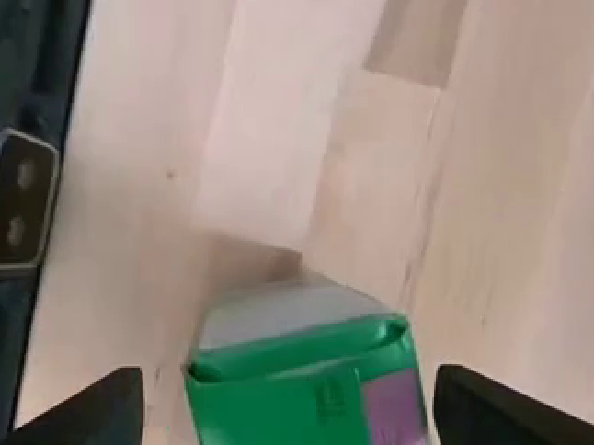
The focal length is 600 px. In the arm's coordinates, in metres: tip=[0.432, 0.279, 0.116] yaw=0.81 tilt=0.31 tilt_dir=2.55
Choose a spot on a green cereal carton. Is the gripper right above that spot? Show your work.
Green cereal carton: pixel (304, 377)
Where the gripper would land: (297, 390)
Gap right in the picture ≈ 0.001 m
Gap up in the picture ≈ 0.004 m
Picture right, in the arm's axes = (cos(yaw), sin(yaw)) = (cos(0.81), sin(0.81)) = (0.689, 0.724)
Picture up, in the arm's axes = (-sin(yaw), cos(yaw)) = (-0.724, 0.689)
Move = gap right × picture right + gap up × picture up = 0.001 × (0.689, 0.724) + 0.004 × (-0.724, 0.689) = (-0.002, 0.003) m
Target = tip + move = (0.432, 0.279) + (-0.002, 0.003) = (0.430, 0.282) m
Length of the move = √((-0.002)² + 0.003²) = 0.004 m
Lined up (within 0.02 m)? 0.004 < 0.02, so yes
